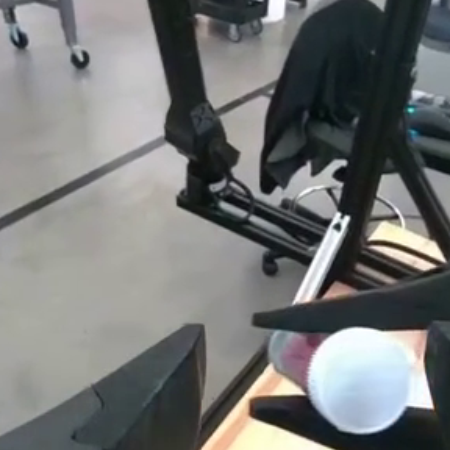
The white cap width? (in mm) 27
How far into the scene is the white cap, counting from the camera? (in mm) 130
